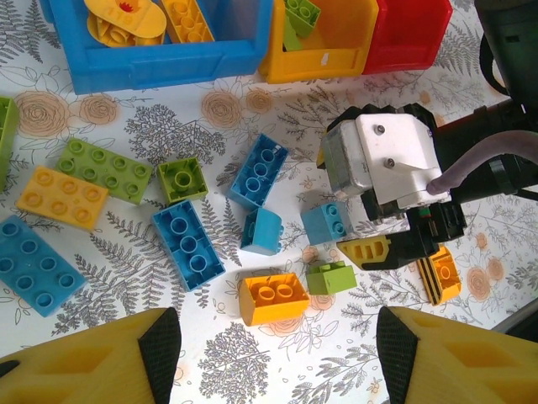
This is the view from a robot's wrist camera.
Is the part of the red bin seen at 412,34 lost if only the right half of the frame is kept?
No
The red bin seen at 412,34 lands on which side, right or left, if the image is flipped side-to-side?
Left
